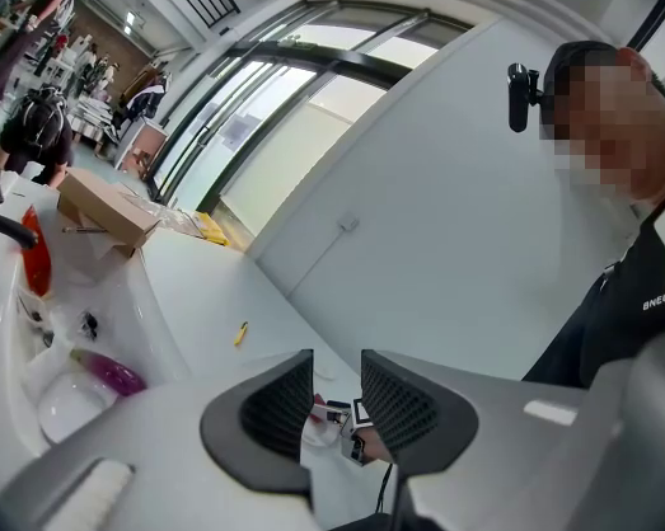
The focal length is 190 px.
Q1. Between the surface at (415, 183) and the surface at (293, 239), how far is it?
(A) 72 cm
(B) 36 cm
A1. (A)

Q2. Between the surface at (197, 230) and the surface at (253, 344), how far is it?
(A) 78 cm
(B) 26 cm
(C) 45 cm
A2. (A)

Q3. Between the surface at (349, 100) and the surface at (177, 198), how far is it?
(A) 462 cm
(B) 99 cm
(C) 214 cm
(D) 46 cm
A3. (C)

